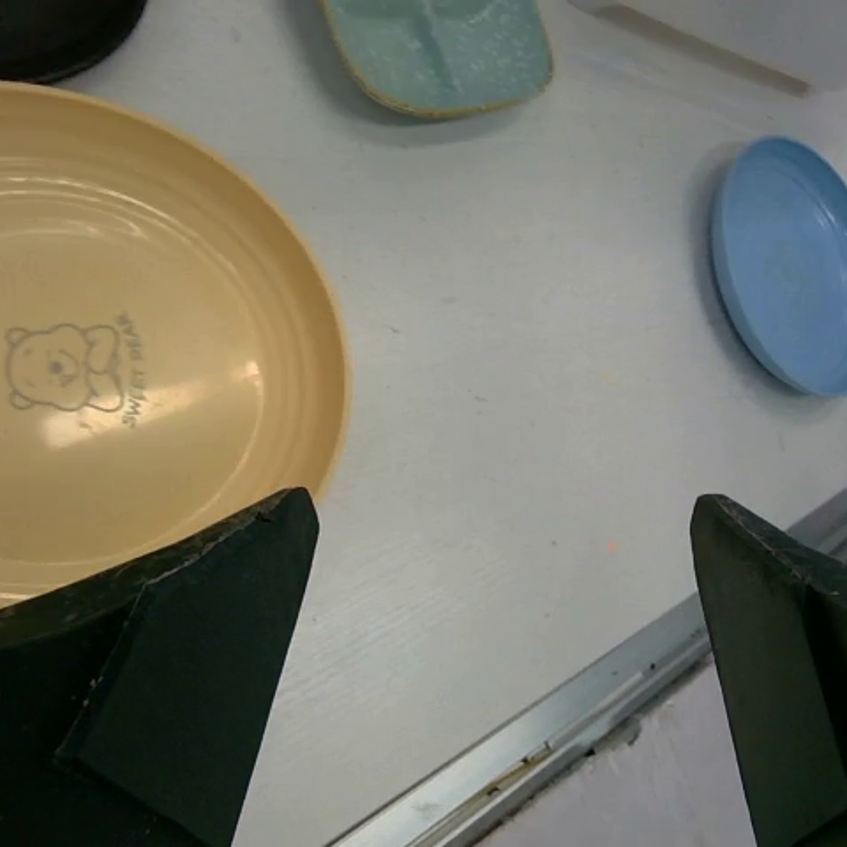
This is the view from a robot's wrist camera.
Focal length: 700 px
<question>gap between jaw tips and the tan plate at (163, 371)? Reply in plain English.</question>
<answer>Straight-line range from the fingertips to the tan plate at (163, 371): 194 mm.</answer>
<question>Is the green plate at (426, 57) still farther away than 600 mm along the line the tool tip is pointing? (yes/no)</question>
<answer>no</answer>
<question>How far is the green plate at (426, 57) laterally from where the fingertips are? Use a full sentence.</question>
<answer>The left/right gap between the gripper fingers and the green plate at (426, 57) measures 49 mm to the left.</answer>
